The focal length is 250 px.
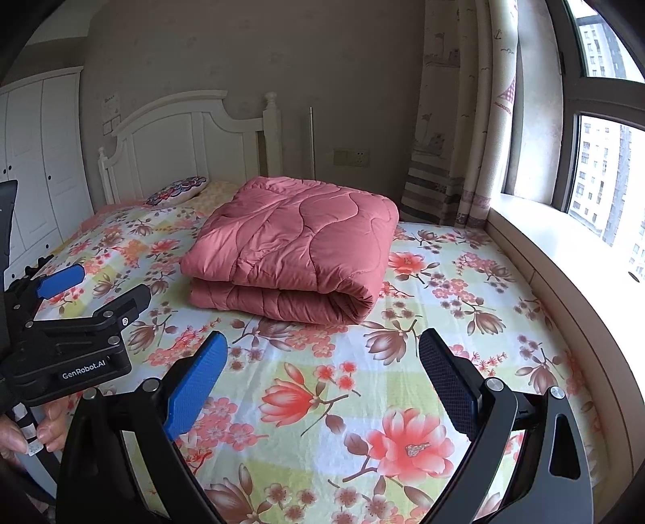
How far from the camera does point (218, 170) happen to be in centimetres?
126.0

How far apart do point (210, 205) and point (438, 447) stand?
1194mm

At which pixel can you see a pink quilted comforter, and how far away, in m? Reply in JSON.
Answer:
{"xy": [298, 246], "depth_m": 0.266}

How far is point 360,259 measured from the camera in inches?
9.97

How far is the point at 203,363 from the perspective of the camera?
0.276 ft

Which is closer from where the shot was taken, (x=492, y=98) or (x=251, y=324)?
(x=251, y=324)

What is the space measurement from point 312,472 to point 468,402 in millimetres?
153

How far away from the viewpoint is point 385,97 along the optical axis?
37.64 inches

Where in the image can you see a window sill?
(564, 258)

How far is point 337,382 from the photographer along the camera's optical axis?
0.726 feet

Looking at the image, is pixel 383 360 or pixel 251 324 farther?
pixel 251 324

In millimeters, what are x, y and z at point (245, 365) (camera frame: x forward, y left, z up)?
(235, 82, -103)

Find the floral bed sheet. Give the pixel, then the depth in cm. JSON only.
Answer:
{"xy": [323, 387], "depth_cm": 21.7}

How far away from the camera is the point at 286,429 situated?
17.8cm

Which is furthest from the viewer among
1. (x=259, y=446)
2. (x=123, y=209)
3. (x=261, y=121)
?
(x=261, y=121)

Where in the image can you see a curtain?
[456, 121]

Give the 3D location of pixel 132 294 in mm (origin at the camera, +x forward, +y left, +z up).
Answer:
(121, 120, -17)

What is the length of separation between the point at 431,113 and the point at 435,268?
69.0cm

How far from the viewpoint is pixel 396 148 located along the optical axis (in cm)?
108.8

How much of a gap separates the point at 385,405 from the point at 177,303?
312 millimetres

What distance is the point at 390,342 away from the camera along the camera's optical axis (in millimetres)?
262
